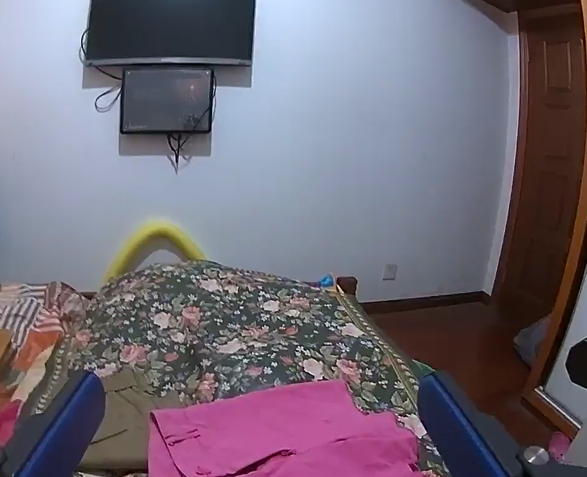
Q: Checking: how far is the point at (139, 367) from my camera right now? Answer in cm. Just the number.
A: 65.3
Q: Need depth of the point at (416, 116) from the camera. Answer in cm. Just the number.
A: 193.4
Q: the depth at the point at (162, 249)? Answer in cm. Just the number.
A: 167.6
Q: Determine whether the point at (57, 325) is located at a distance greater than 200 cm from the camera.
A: no
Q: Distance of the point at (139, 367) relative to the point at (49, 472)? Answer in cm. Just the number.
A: 66.5
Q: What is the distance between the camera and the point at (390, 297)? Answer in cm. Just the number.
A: 220.3
